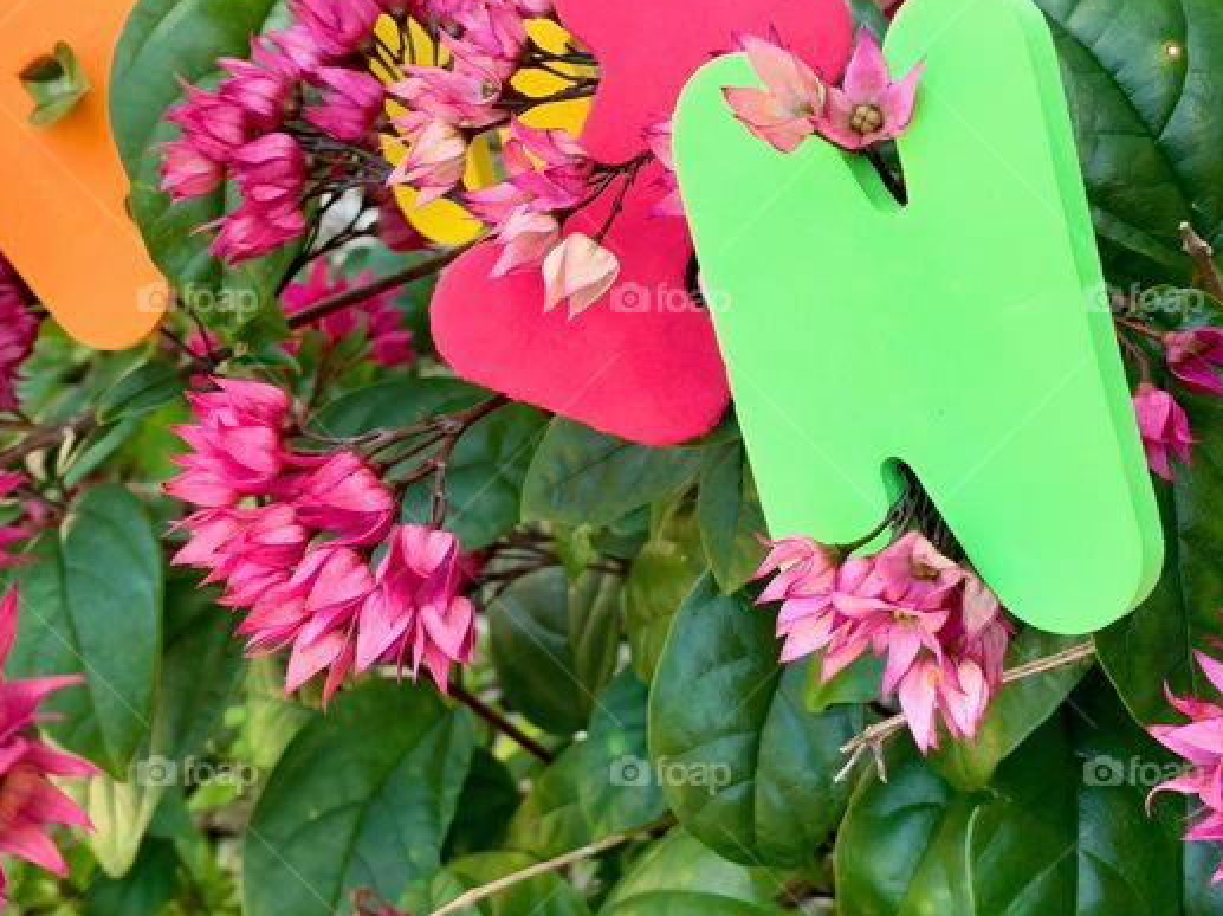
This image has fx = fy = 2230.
Question: Assess if the point at (171, 268) is at a larger distance from the camera than the pink flower at (417, 607).
Answer: Yes

Question: Distance of the green foam letter at (933, 315) from the lens?
Answer: It's 29.7 cm away.

Question: What is the Euclidean distance between the green foam letter at (933, 315) and the pink flower at (417, 607)?
Answer: I get 9.6 cm.

Question: What's the depth to the point at (109, 524)?
Answer: The camera is 44.0 cm from the point at (109, 524).

Question: How far is the point at (171, 268) located from the point at (1063, 405)?
Answer: My estimate is 18.3 cm.

Question: How far is the point at (881, 431) from me, looking through this camera?
Answer: I'd say 31.0 cm.

Question: What is the depth value of the point at (1063, 405)?
Answer: Roughly 28.5 cm.

